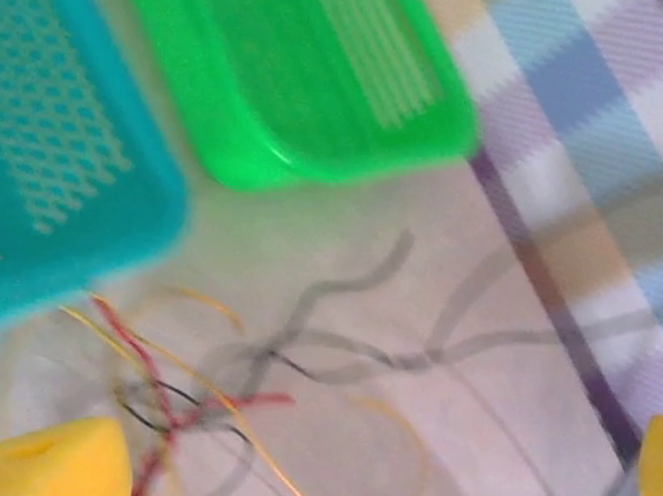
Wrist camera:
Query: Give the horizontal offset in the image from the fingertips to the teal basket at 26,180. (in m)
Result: left 0.184 m
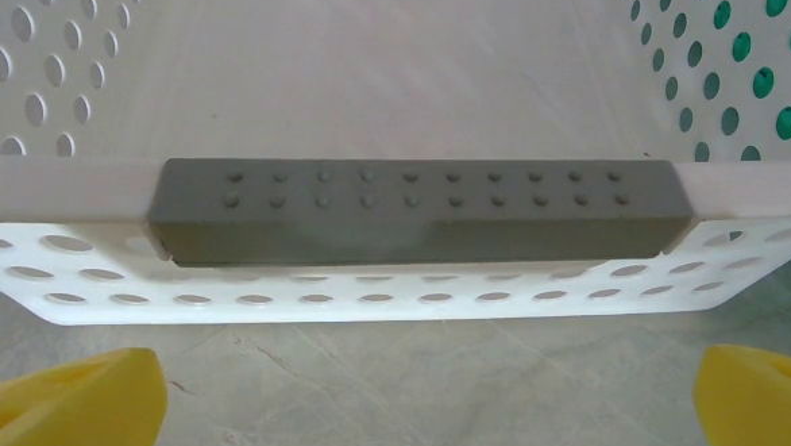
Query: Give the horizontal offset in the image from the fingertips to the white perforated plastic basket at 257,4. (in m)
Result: left 0.072 m
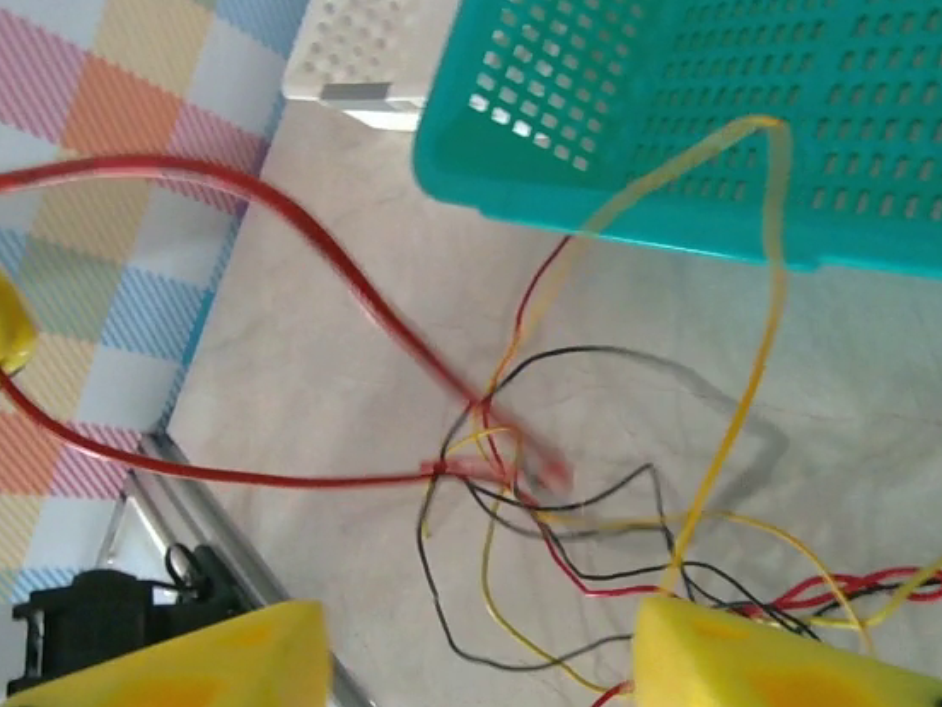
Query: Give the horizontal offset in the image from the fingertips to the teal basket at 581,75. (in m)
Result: right 0.055 m
